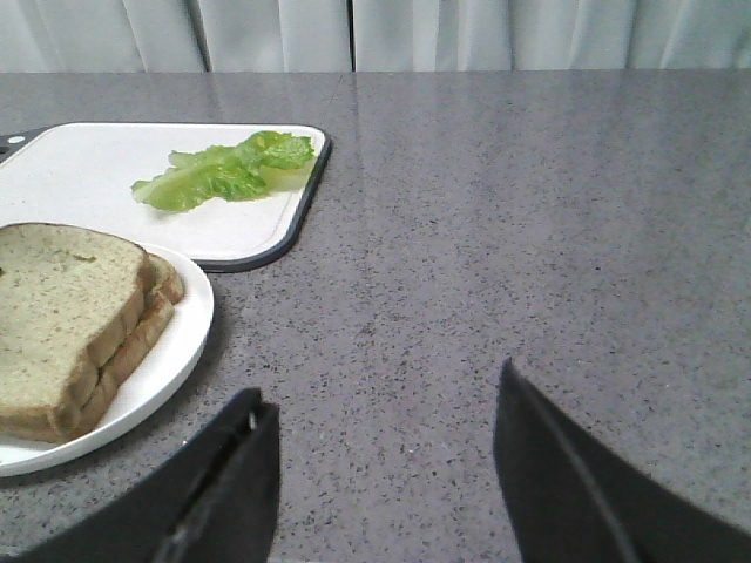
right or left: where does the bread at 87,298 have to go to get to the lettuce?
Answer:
Right.
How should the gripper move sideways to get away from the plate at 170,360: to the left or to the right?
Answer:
Right.
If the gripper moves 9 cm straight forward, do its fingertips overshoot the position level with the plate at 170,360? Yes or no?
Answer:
No.
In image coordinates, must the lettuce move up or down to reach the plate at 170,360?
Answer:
Down.
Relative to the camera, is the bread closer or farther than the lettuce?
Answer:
Closer.
